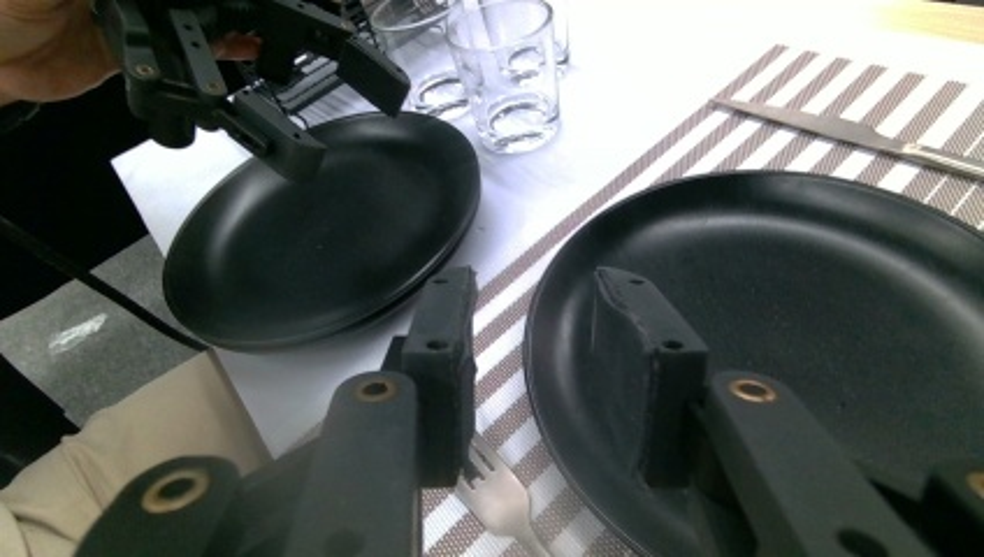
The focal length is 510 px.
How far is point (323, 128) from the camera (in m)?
0.40
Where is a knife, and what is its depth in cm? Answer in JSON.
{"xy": [852, 133], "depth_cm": 30.9}
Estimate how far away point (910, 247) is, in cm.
23.3
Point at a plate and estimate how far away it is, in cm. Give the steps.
Location: (298, 256)
Opposite edges: (172, 312), (473, 156)
Apparent span = √((473 - 172)² + (312 - 156)²) = 339 px
Physical span ≈ 20.2 cm
Depth = focal length · physical span / apparent span = 510 · 20.2 / 339 = 30.4 cm
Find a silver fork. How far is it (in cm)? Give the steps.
Location: (493, 493)
Opposite edges: (482, 520), (523, 486)
Apparent span = √((523 - 482)² + (520 - 486)²) = 53 px
Physical span ≈ 2.2 cm
Depth = focal length · physical span / apparent span = 510 · 2.2 / 53 = 21.2 cm
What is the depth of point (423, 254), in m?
0.29
